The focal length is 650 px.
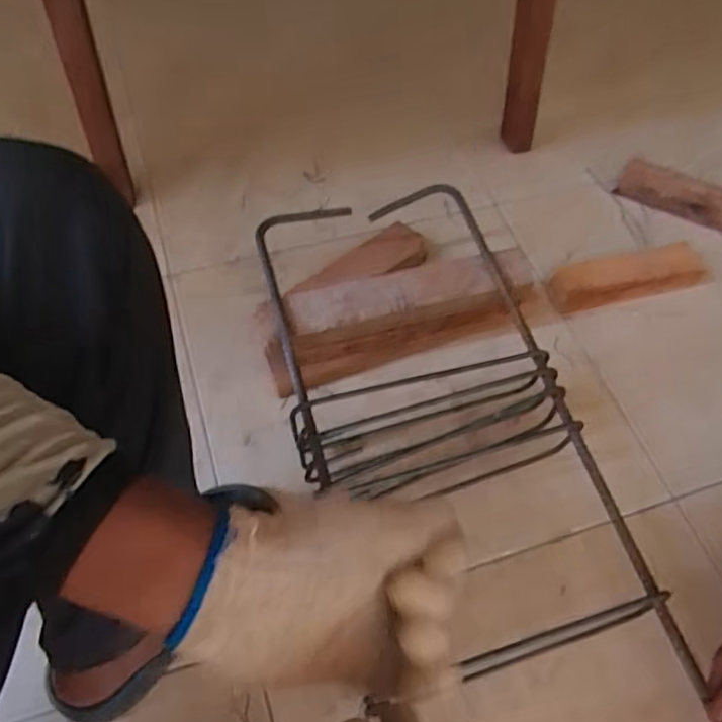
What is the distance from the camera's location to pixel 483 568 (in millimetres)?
715

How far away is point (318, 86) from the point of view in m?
1.025

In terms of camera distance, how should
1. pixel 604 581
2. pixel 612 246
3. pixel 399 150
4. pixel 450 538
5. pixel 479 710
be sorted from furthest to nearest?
1. pixel 399 150
2. pixel 612 246
3. pixel 604 581
4. pixel 479 710
5. pixel 450 538

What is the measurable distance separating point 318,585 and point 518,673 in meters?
0.474

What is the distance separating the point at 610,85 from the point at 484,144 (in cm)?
24.1

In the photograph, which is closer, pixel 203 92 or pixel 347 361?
pixel 347 361

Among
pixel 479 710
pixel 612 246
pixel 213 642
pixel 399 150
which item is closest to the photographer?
pixel 213 642

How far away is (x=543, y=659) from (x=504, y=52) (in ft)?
2.840

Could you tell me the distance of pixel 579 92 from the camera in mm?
1150

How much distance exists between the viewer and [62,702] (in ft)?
1.937

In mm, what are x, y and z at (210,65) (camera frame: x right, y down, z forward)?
(-222, -438, 966)

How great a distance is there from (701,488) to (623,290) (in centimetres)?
29.3

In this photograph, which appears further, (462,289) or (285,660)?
(462,289)

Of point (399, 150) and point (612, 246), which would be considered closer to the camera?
point (612, 246)

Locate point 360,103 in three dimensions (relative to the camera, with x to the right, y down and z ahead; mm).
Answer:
(-1, -427, 1080)

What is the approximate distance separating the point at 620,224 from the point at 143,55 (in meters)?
0.773

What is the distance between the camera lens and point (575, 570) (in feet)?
2.378

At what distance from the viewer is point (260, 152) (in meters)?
1.174

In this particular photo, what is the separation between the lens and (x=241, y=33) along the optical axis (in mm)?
889

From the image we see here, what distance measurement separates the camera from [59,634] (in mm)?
521

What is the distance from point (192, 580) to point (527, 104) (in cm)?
104.7

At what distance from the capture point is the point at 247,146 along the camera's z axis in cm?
115.8

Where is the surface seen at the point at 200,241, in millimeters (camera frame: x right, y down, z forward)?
(-239, -179, 972)
